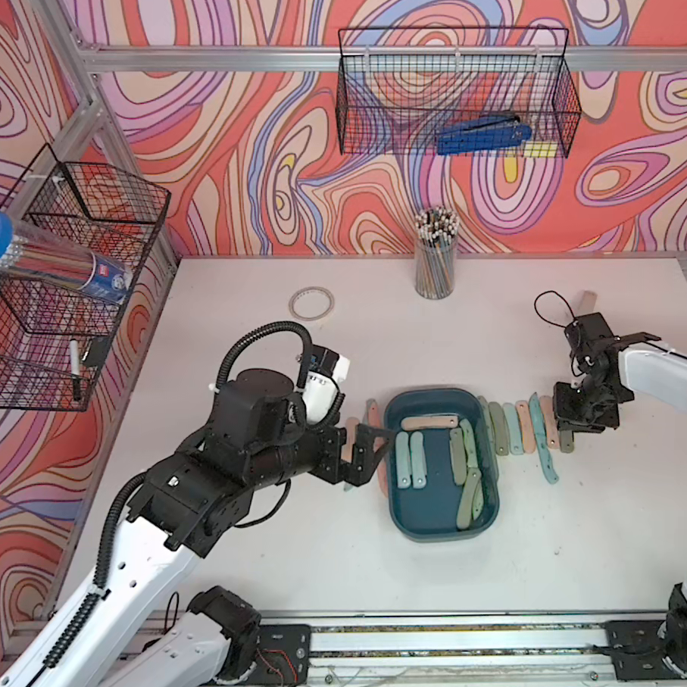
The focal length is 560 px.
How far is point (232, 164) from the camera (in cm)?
109.0
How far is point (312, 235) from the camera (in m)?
1.224
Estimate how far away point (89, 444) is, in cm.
96.9
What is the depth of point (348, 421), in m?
0.977
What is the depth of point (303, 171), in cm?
110.6
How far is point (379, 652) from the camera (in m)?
0.762
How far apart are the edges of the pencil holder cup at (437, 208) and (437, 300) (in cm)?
19.7
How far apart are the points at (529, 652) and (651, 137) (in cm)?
89.4
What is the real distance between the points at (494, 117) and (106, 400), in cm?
85.0
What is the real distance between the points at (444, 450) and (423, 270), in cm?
35.7
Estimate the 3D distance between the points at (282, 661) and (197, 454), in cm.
38.2
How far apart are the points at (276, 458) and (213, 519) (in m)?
0.099
